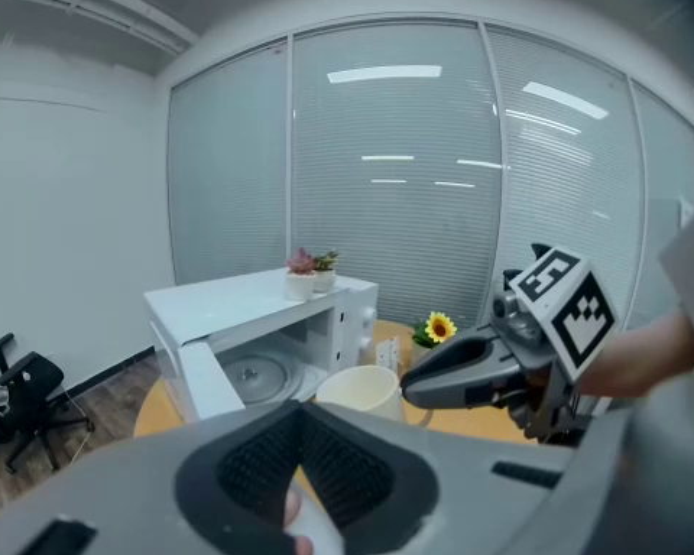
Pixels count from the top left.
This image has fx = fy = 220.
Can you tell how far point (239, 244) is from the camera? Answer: It's 50.8 in away.
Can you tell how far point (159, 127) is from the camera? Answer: It's 46.6 in away.
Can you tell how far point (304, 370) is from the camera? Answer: It's 19.6 in away.
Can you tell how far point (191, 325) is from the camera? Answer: It's 9.2 in away.
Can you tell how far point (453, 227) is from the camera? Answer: It's 41.4 in away.
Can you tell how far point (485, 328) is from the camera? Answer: It's 8.5 in away.
